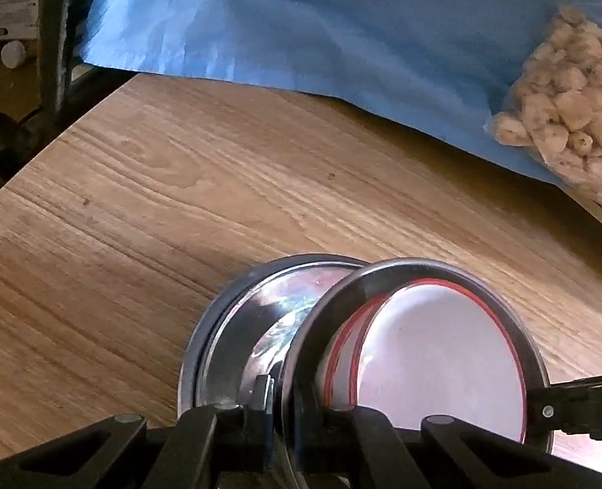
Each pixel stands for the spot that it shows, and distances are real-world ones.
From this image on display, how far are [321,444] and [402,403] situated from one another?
0.199 feet

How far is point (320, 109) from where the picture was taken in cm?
37.6

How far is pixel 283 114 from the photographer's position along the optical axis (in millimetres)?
354

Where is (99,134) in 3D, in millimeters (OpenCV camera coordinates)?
(-131, -73, 271)

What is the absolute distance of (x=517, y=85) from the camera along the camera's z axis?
316mm

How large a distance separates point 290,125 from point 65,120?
17.4cm

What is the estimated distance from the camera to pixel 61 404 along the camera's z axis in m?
0.172

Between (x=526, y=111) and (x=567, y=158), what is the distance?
0.160ft

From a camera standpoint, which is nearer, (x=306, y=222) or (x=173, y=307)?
(x=173, y=307)

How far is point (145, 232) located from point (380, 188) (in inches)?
7.12

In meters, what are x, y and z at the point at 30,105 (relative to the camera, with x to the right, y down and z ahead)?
(-0.215, -0.115, 0.305)

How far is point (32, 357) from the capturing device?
0.178 meters

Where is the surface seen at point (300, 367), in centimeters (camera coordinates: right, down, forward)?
(0.0, 3.9, 13.9)

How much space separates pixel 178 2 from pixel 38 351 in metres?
0.273

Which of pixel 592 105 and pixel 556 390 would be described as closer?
pixel 556 390

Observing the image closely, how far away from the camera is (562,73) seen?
0.289 metres

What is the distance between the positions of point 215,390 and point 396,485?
0.399 feet

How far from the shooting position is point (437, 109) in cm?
35.3

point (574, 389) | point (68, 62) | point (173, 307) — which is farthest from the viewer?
point (68, 62)

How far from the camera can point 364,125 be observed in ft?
1.273

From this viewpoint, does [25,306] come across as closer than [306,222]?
Yes

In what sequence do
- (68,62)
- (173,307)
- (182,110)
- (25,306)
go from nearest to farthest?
(25,306) < (173,307) < (68,62) < (182,110)

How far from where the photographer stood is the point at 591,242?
0.447 m
